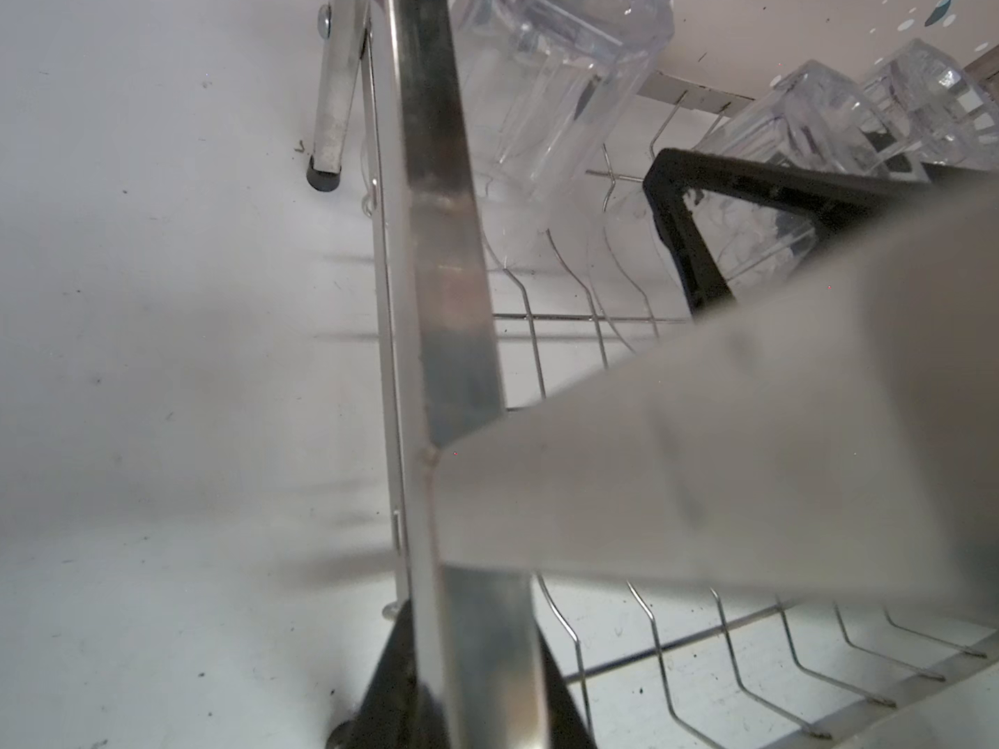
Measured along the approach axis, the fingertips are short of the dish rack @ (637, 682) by 7 centimetres.
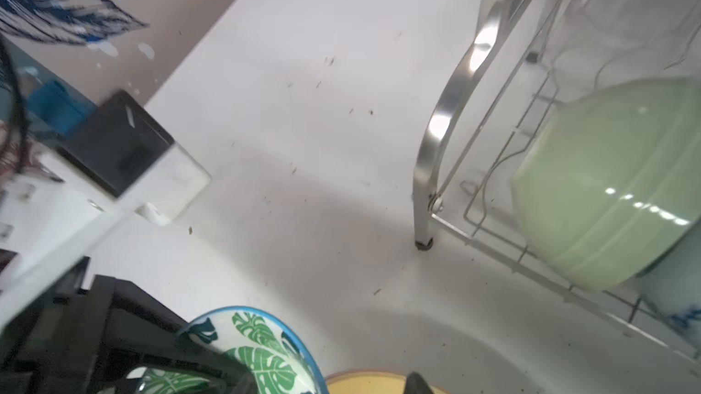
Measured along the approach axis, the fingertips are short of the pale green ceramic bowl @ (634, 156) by 7 centimetres.
